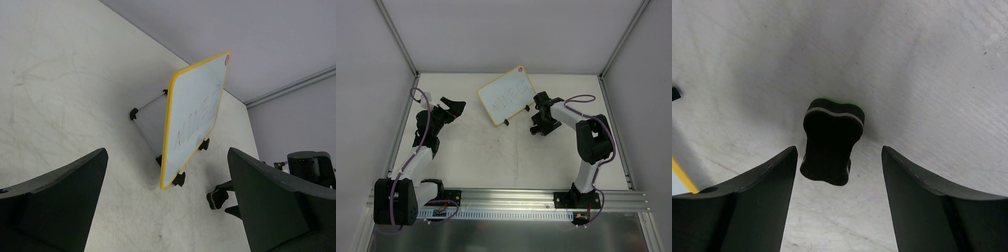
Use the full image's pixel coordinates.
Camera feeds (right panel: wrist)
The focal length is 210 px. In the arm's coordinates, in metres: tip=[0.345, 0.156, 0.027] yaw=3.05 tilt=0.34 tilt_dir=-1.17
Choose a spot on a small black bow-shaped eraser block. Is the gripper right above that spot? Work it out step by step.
Small black bow-shaped eraser block: pixel (831, 142)
Going straight down, the gripper lands at: (836, 153)
Error right in the picture ≈ -0.004 m
Error up in the picture ≈ 0.011 m
Picture right, in the arm's axes = (cos(yaw), sin(yaw)) = (cos(3.05), sin(3.05)) = (-0.996, 0.091)
Picture up, in the arm's axes = (-sin(yaw), cos(yaw)) = (-0.091, -0.996)
Move = error right × picture right + error up × picture up = -0.004 × (-0.996, 0.091) + 0.011 × (-0.091, -0.996) = (0.003, -0.011) m
Goal = tip + move = (0.345, 0.156) + (0.003, -0.011) = (0.348, 0.145) m
Distance to move = √(0.003² + (-0.011)²) = 0.011 m
Lined up (within 0.02 m)? 0.011 < 0.02, so yes
